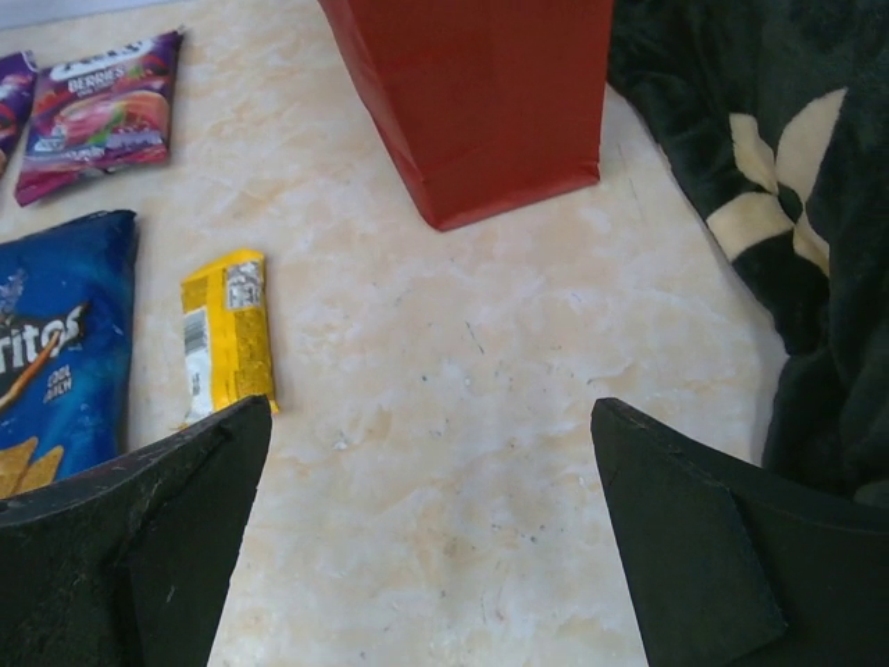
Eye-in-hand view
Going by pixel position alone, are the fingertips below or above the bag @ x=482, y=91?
In the photo, the fingertips are below the bag @ x=482, y=91.
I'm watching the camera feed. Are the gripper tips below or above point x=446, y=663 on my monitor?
In the photo, the gripper tips are above point x=446, y=663.
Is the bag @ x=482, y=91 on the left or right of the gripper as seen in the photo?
Right, no doubt.
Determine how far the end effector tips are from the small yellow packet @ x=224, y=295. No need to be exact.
I'd put it at 25 cm.
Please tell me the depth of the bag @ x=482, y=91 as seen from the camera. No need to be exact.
Estimated at 27 cm.
